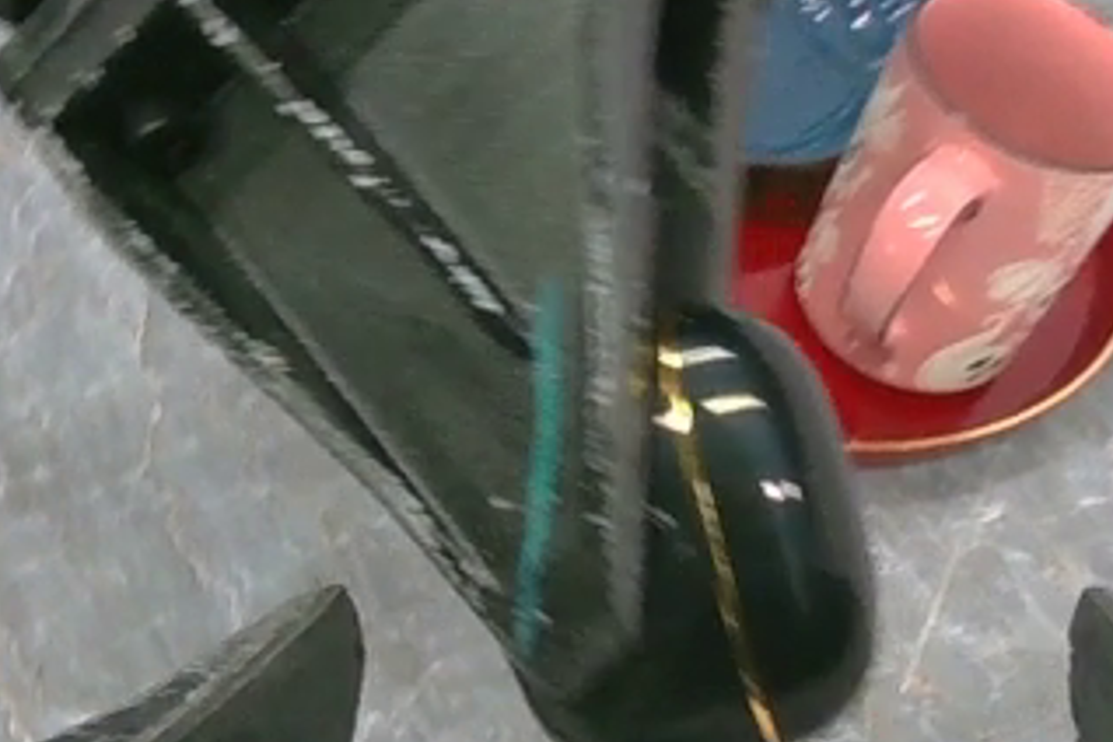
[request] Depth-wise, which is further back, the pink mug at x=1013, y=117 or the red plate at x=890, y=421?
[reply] red plate
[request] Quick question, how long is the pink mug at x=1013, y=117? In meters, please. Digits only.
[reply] 0.136
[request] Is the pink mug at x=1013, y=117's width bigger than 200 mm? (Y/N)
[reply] N
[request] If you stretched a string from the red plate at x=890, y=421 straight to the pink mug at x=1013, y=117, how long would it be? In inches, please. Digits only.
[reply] 4.6
